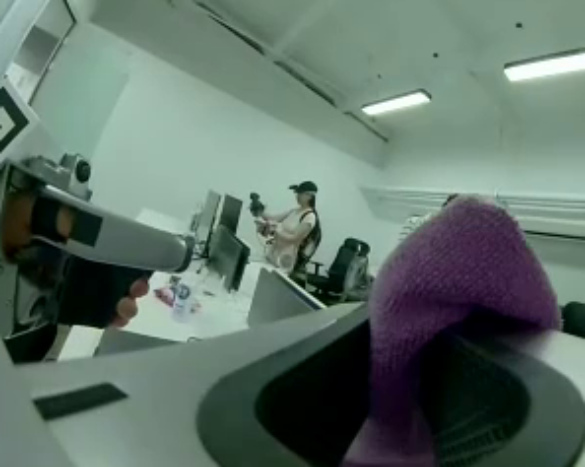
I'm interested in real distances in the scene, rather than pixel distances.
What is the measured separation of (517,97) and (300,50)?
3.161 m

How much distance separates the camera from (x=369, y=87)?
4.200m

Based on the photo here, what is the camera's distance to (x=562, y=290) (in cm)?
248.9

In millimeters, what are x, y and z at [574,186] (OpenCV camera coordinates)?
(2974, -360, 2232)

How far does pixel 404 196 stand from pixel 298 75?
2.692 meters

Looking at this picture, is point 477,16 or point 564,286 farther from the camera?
point 564,286

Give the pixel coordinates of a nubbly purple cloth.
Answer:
(444,298)

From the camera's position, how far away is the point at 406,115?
4426mm

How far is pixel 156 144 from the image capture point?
13.010 feet

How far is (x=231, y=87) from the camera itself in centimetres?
422.7

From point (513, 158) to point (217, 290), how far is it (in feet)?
11.745

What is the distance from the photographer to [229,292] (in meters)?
1.738

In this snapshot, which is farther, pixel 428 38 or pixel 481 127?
pixel 481 127

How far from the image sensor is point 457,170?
12.457 feet

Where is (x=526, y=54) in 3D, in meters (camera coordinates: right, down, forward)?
(2.250, -1.745, 1.952)

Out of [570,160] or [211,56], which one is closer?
[570,160]

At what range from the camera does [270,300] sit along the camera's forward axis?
3.736 ft

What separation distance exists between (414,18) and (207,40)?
3074 millimetres
